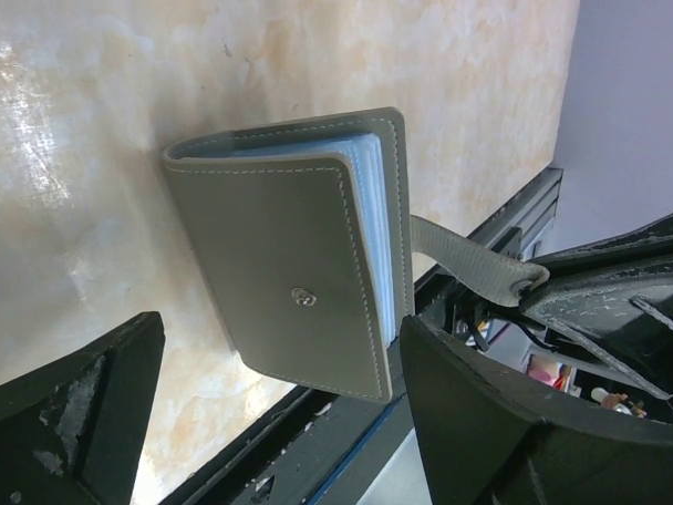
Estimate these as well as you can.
Measured along the approach axis, the fingertips are short of the grey card holder @ (291,187) by 0.025 meters.
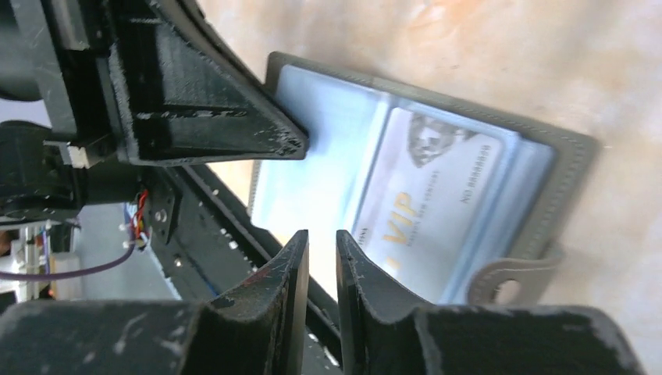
Measured along the approach axis, the fingertips are short of the small grey folding card holder @ (444,176) by 0.017 meters.
